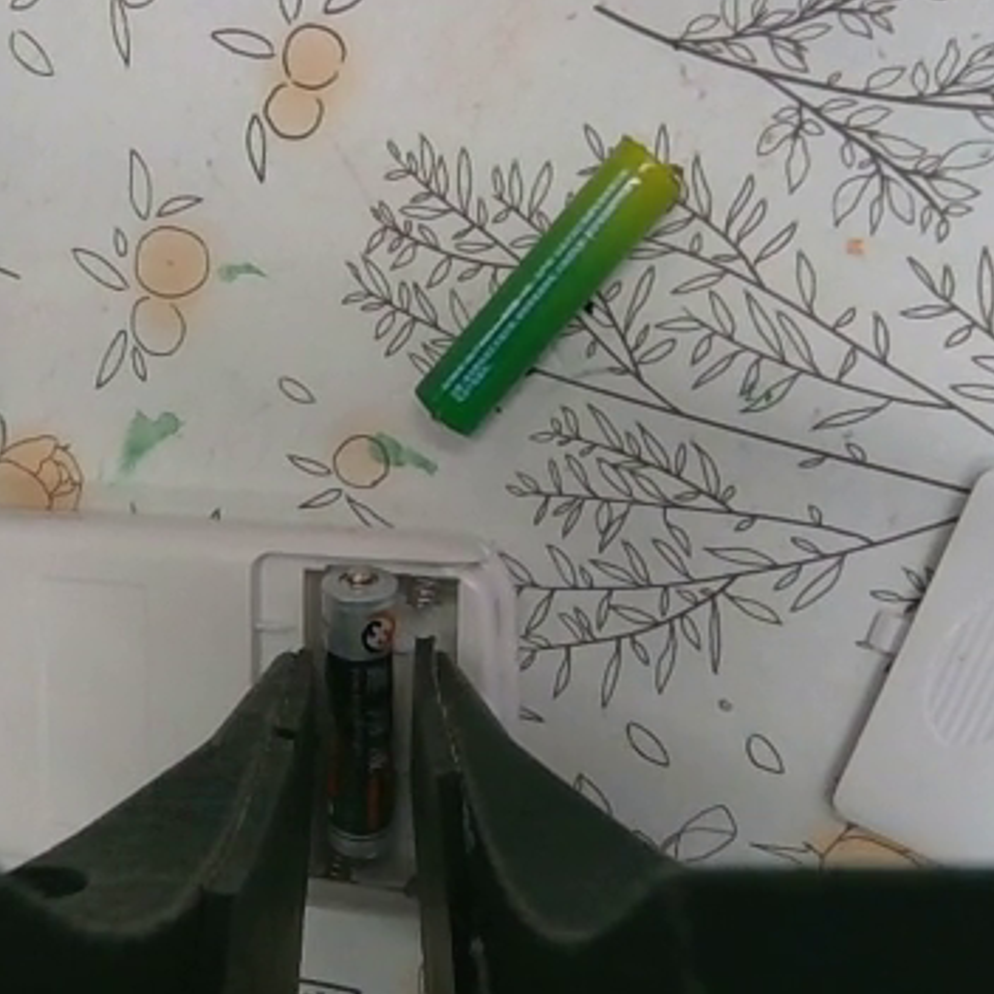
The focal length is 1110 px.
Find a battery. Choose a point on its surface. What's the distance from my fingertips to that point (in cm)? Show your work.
Where the fingertips would meet: at (363, 680), depth ≈ 14.9 cm
Battery: at (357, 594), depth ≈ 14.6 cm
Forward = object depth − fingertip depth = 14.6 − 14.9 = -0.3 cm
Right of the fingertips ≈ -0.1 cm
Down from the fingertips ≈ -1.2 cm
Straight-line distance = √(forward² + right² + down²) = √((-0.3)² + (-0.1)² + (-1.2)²) = 1.2 cm
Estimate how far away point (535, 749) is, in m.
0.160
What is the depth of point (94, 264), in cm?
17.4
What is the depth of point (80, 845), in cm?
8.4
